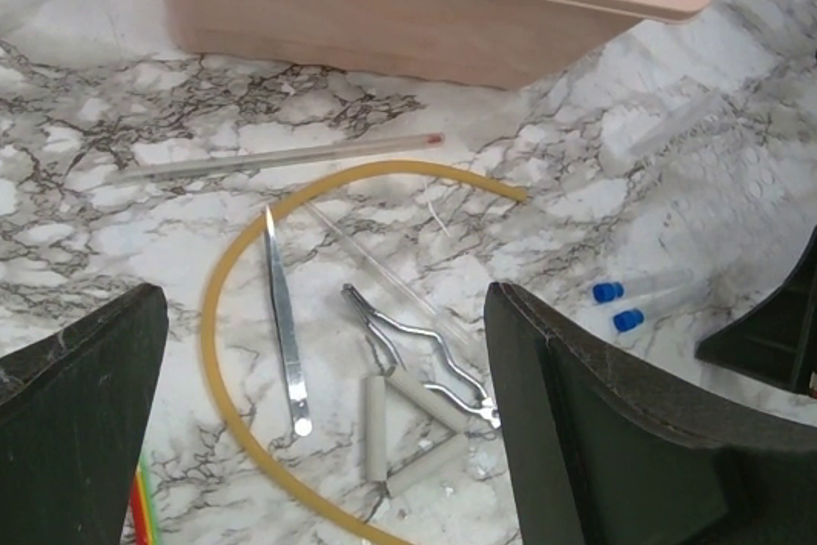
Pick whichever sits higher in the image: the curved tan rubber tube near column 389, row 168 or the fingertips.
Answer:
the curved tan rubber tube near column 389, row 168
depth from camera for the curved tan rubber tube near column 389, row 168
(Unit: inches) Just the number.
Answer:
16
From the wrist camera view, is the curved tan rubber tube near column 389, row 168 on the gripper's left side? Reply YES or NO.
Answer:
NO
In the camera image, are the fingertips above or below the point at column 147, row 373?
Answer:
above
